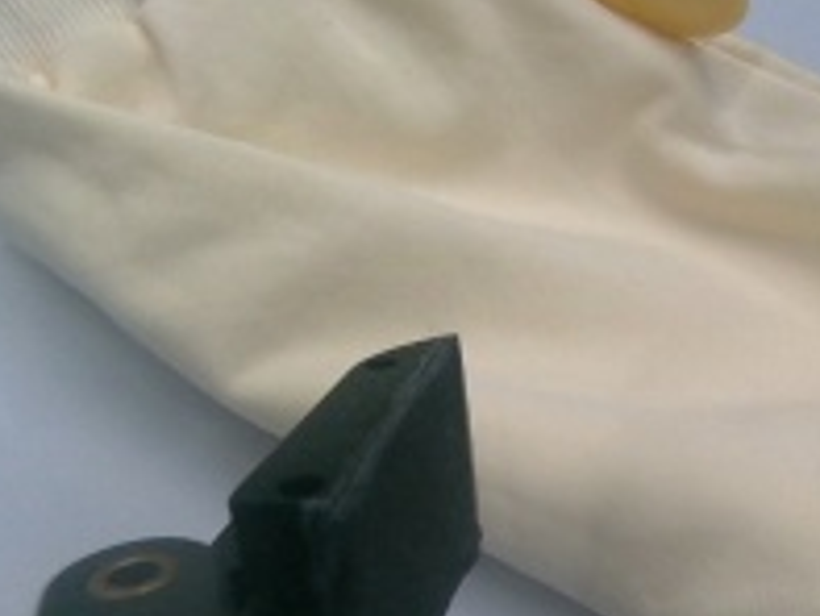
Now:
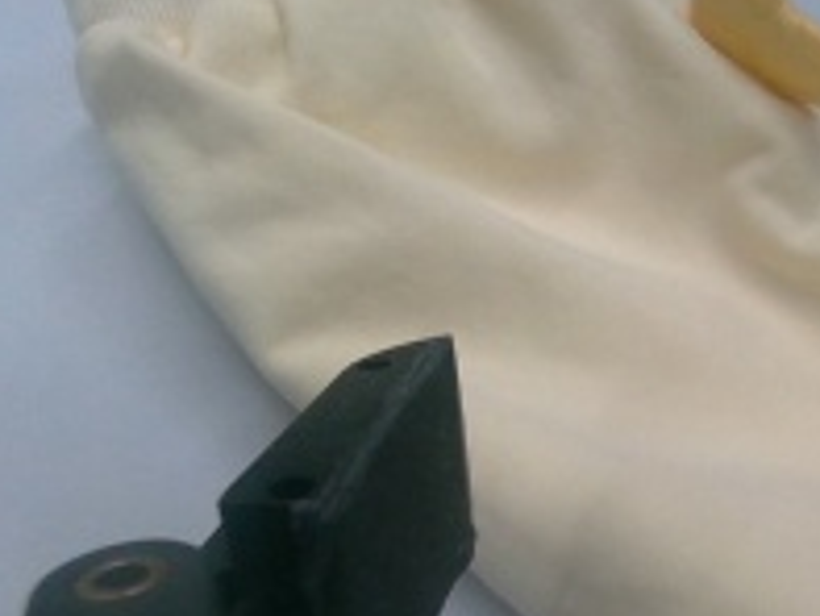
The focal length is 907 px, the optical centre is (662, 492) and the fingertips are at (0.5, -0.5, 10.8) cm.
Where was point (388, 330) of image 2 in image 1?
[352, 335]
